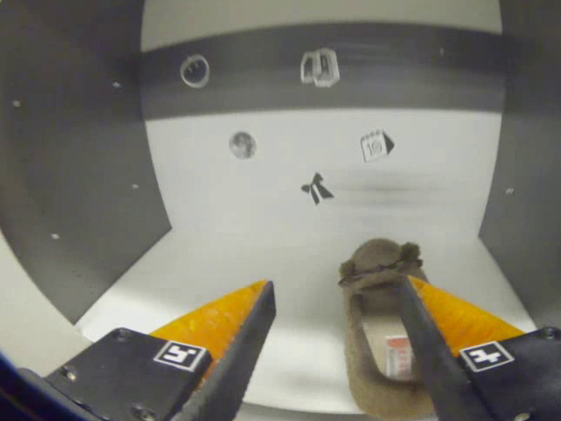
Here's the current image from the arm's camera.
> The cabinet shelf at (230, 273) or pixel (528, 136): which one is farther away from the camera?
The cabinet shelf at (230, 273).
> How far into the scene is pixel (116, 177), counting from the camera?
32.9 centimetres.
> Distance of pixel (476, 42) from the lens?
21.0 centimetres.
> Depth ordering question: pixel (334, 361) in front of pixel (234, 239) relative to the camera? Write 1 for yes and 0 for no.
1
